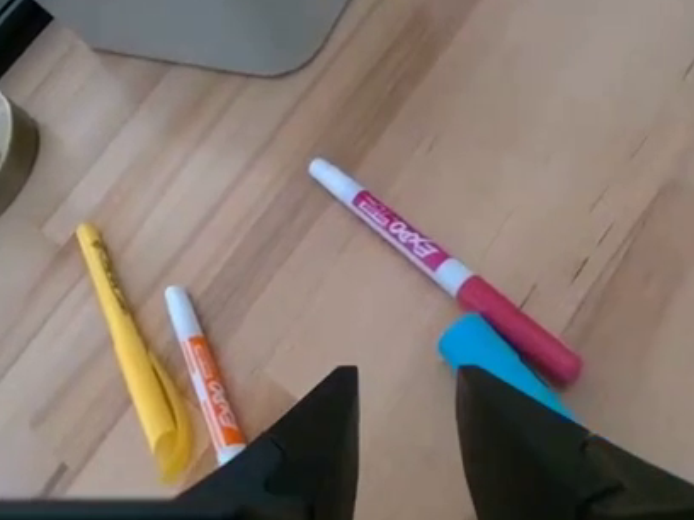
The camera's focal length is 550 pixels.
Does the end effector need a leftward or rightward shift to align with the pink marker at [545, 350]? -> right
